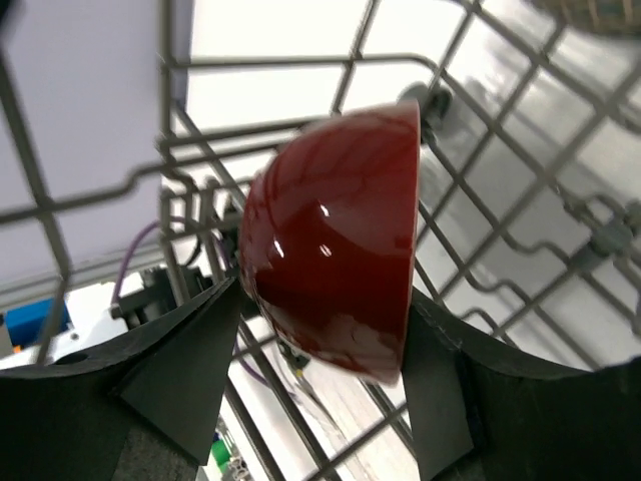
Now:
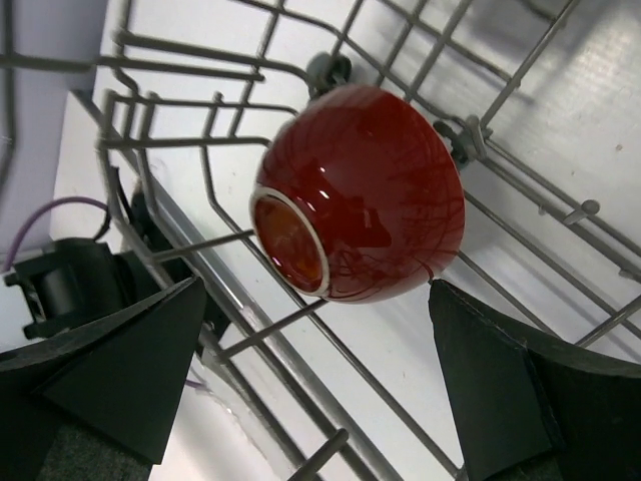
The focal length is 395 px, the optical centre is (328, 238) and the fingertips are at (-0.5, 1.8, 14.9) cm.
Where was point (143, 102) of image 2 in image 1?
[200, 193]
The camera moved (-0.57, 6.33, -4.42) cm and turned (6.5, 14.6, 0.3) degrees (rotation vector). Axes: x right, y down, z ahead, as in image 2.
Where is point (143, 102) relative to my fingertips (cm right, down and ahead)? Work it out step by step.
Same point in image 1: (200, 193)
Lens distortion: small
With the camera's turn undone = (200, 193) rotated by (-6.5, -14.6, -0.3) degrees = (77, 236)
Disparity in y = 236 − 102 = 134 px
Pixels from centre = 236 − 238 = -2 px
Depth = (focal length × move down − pixels from centre × move ahead) ÷ disparity = (395 × 6.33 − (-2) × (-4.42)) ÷ 134 = (2500.35 − 8.84) ÷ 134 = 2491.51 ÷ 134 = 18.6 cm
Right of the camera = (x − centre x) × depth ÷ focal length = (143 − 328) × 18.6 ÷ 395 = -8.7 cm
Down from the camera = (y − centre y) × depth ÷ focal length = (102 − 238) × 18.6 ÷ 395 = -6.4 cm
Offset = (right, down, depth) − fingertips = (-8.7, -6.4, 18.6) − (-0.5, 1.8, 14.9) = (-8.2, -8.2, 3.7) cm
Would the fingertips close on that exact spot? no
